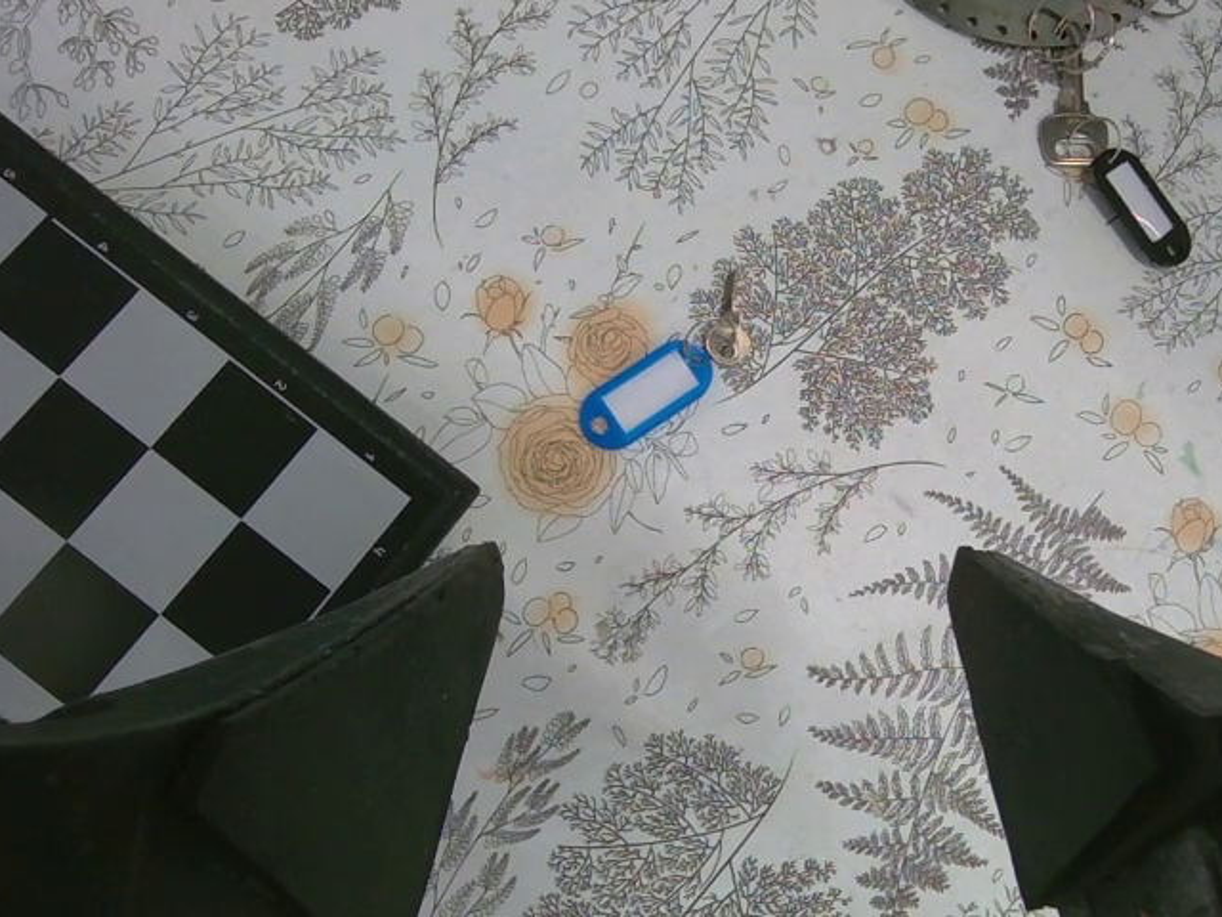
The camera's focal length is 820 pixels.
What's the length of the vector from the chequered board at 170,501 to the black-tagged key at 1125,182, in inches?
Roughly 13.1 inches in a straight line.
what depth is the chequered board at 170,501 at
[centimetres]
24.5 centimetres.
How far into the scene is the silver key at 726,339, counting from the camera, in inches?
Approximately 11.0 inches.
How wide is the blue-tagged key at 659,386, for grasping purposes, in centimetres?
Probably around 2.1 centimetres.
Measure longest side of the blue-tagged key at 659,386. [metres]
Best guess, 0.048 metres.
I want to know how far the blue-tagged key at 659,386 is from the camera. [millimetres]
About 276 millimetres.
